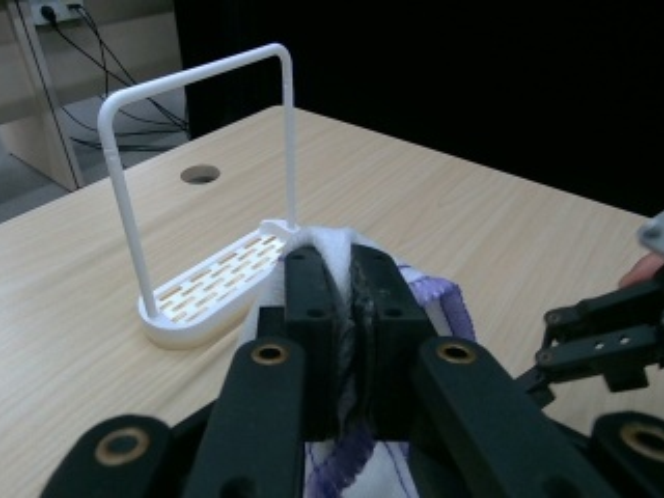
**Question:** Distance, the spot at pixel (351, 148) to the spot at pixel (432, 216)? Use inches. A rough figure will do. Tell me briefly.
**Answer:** Roughly 7 in.

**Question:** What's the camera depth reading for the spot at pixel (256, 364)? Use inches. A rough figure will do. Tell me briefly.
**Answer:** Close to 3 in.

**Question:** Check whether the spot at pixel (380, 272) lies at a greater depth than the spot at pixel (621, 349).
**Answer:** no

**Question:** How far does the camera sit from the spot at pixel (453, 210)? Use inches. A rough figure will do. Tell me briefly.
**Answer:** It's 20 in away.

